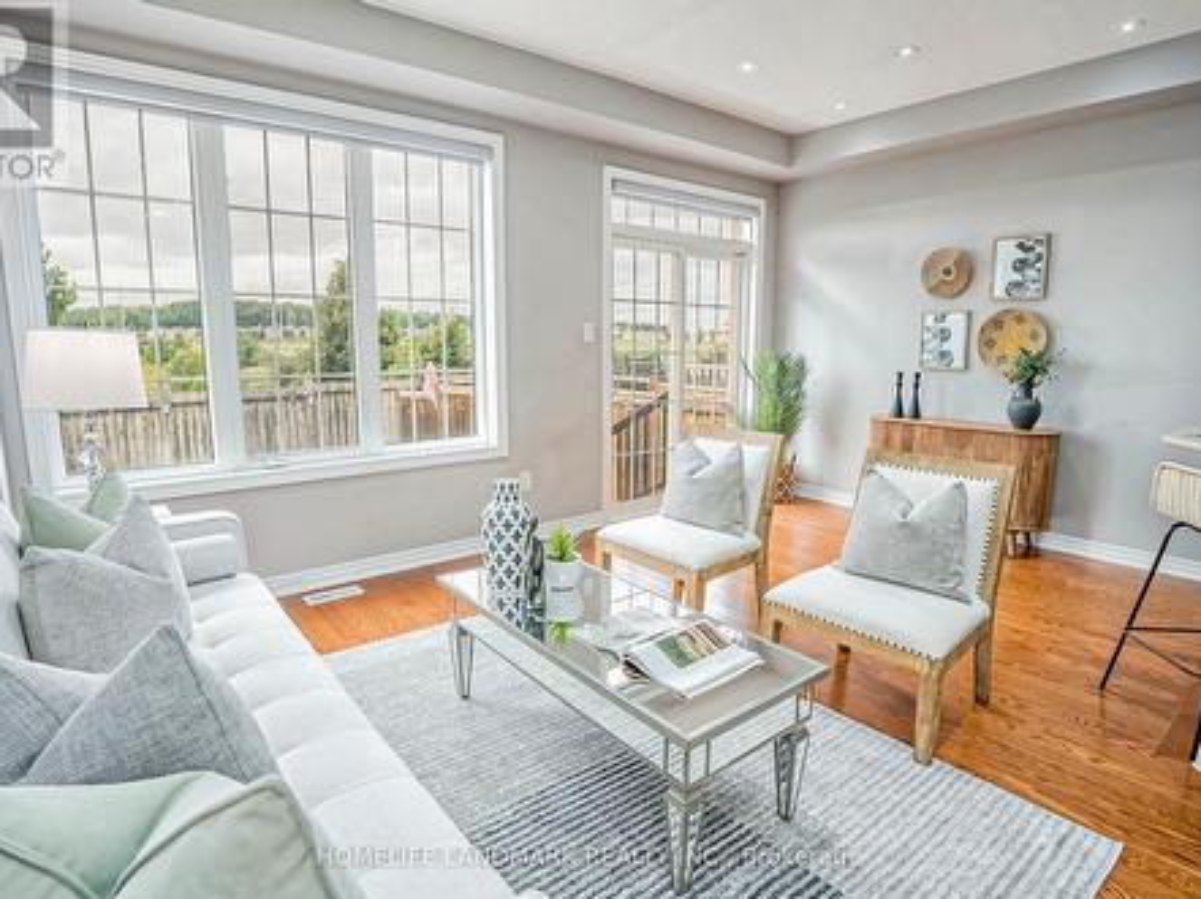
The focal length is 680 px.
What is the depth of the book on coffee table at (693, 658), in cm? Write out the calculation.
Edges: (623, 653), (762, 662)
Actual size ~ 36.6 cm
Size in the image = sqrt((762 - 623)**2 + (662 - 653)**2) = 139 px
Distance from the camera = focal length * actual size / size in the image = 680 * 36.6 / 139 = 179.1 cm
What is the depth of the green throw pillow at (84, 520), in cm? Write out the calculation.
Edges: (20, 519), (129, 499)
Actual size ~ 28.7 cm
Size in the image = sqrt((129 - 20)**2 + (519 - 499)**2) = 111 px
Distance from the camera = focal length * actual size / size in the image = 680 * 28.7 / 111 = 175.8 cm
